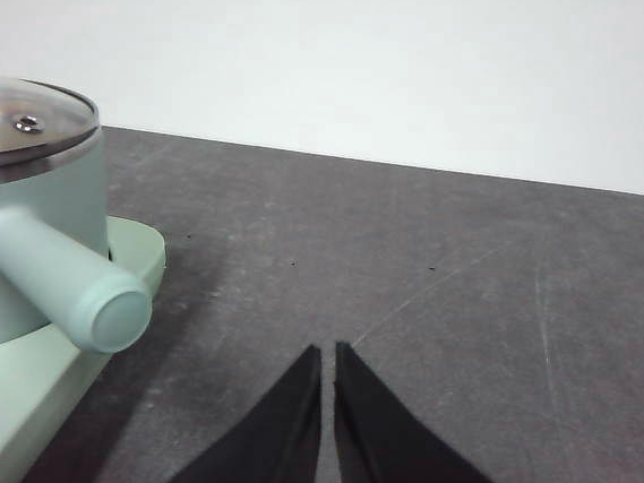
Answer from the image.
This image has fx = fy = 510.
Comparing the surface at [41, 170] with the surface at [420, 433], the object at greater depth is the surface at [41, 170].
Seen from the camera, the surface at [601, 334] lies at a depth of 402 mm.
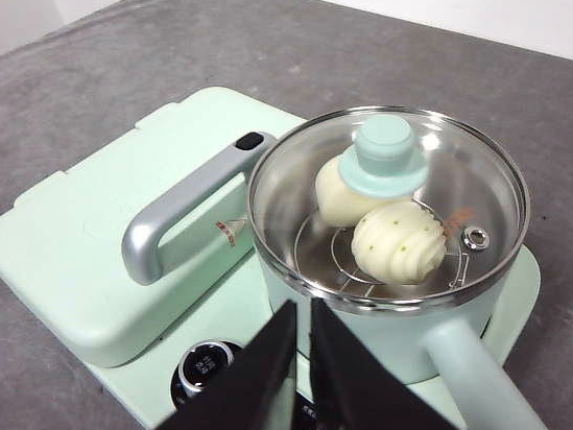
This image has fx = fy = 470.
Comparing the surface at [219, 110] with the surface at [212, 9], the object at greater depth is the surface at [212, 9].
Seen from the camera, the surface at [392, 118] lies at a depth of 241 mm.
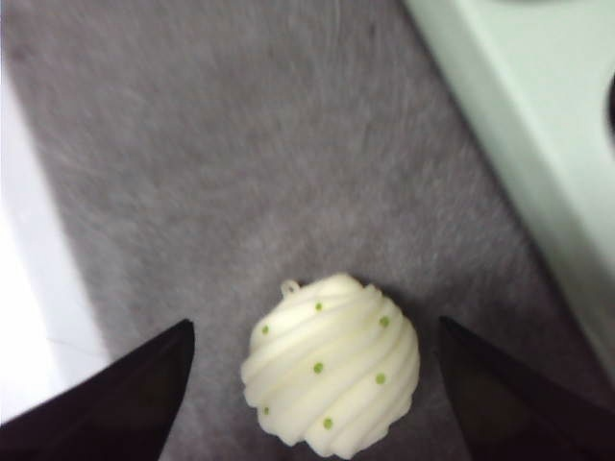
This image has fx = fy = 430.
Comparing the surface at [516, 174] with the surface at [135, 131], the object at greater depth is the surface at [135, 131].
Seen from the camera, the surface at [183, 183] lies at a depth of 163 mm.
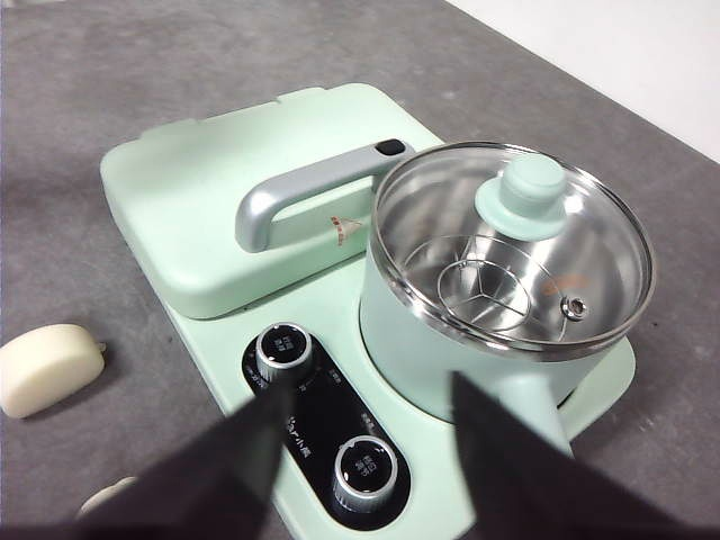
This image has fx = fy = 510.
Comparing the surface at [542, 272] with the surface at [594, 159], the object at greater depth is the surface at [594, 159].
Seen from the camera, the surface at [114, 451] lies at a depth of 321 mm.
